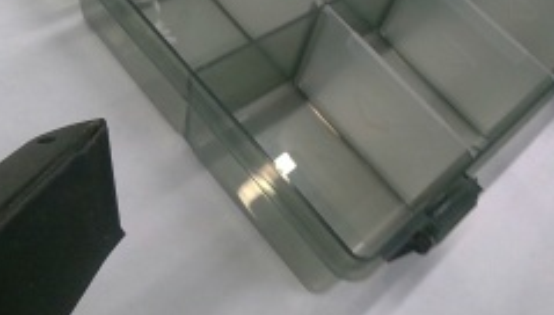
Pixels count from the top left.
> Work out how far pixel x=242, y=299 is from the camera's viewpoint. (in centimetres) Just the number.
15
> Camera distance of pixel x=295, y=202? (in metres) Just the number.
0.12
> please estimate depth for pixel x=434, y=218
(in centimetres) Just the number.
13
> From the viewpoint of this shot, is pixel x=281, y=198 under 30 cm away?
yes
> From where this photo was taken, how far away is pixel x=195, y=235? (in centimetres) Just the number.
15
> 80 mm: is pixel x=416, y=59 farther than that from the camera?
yes
